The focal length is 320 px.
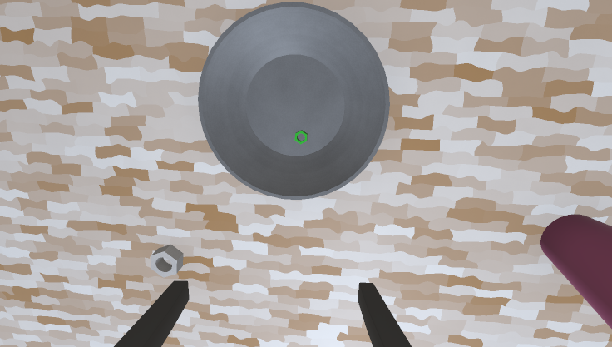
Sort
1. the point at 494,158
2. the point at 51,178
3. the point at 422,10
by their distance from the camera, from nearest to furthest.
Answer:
the point at 422,10, the point at 494,158, the point at 51,178

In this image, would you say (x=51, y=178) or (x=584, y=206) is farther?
(x=51, y=178)

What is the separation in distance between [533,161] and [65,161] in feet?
1.334

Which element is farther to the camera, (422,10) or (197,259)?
(197,259)

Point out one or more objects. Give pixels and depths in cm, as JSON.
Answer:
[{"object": "plate", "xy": [289, 94], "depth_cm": 25.2}, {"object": "nut", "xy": [298, 141], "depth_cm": 25.8}, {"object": "cup", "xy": [609, 275], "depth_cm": 19.9}]

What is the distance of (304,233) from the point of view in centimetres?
29.1

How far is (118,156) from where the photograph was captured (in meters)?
0.285

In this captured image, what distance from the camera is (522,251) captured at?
0.909 feet

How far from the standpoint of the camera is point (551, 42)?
0.753 ft

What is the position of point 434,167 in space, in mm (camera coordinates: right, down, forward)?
(106, -5, 263)

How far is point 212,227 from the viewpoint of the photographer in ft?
0.977

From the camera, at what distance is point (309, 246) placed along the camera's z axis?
11.59 inches

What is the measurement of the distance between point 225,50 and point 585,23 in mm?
254

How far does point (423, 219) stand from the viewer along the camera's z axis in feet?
0.908

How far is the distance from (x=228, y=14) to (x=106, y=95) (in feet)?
0.417

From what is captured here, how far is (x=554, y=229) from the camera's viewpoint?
0.260 metres

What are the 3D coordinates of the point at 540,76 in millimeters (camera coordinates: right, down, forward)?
(173, -71, 237)

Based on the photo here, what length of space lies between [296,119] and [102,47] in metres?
0.169
